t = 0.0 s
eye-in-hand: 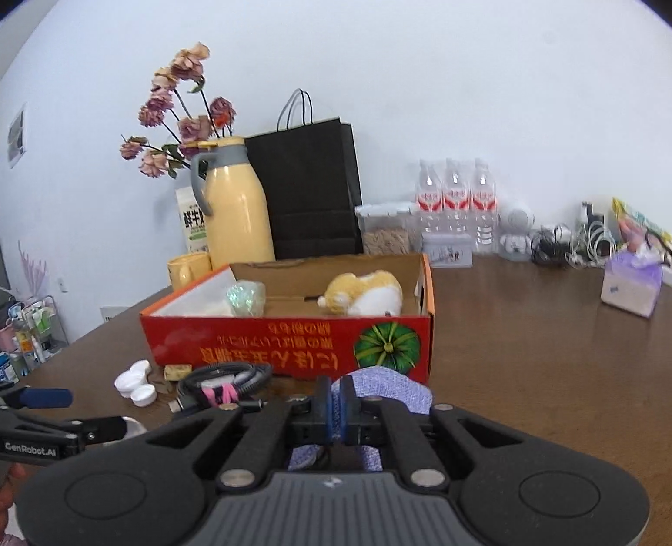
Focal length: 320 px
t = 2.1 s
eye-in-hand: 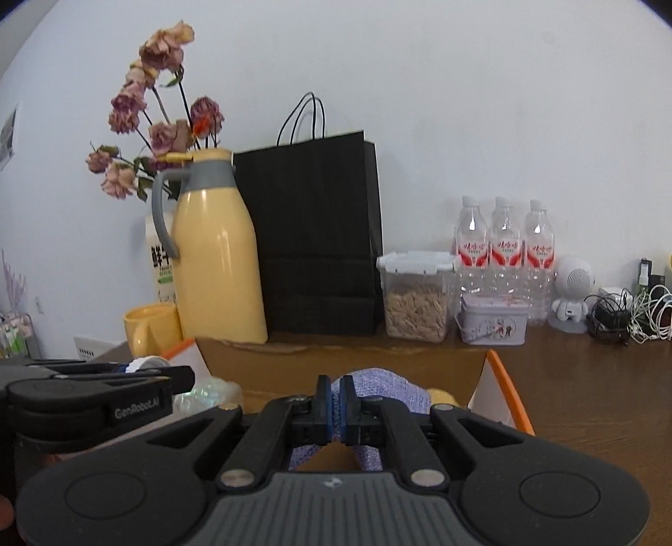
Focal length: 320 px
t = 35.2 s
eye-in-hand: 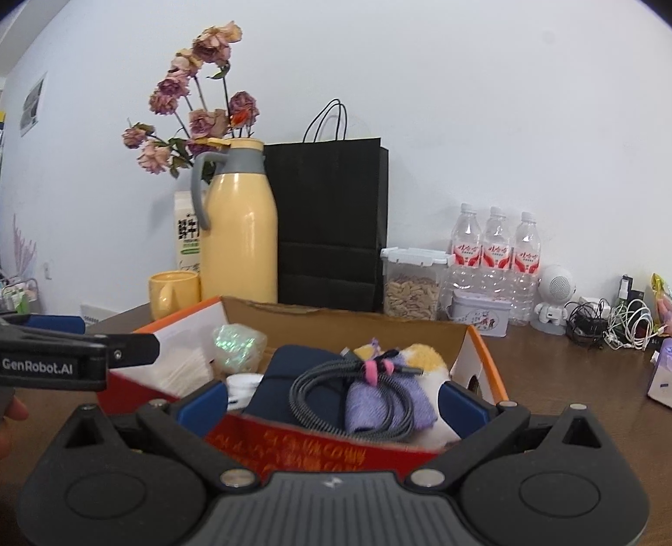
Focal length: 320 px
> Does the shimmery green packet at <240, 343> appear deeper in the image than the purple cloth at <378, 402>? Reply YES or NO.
YES
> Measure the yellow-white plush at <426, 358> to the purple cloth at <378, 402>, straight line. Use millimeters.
80 millimetres
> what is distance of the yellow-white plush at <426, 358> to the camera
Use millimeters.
284 millimetres
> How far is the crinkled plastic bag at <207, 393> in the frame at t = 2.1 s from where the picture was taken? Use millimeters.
256 millimetres
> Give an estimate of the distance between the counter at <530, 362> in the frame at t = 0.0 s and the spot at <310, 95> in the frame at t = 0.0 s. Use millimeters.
757 millimetres
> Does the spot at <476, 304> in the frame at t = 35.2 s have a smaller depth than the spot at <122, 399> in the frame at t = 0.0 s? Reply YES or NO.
NO
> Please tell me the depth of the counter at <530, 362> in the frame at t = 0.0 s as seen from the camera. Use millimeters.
282 millimetres
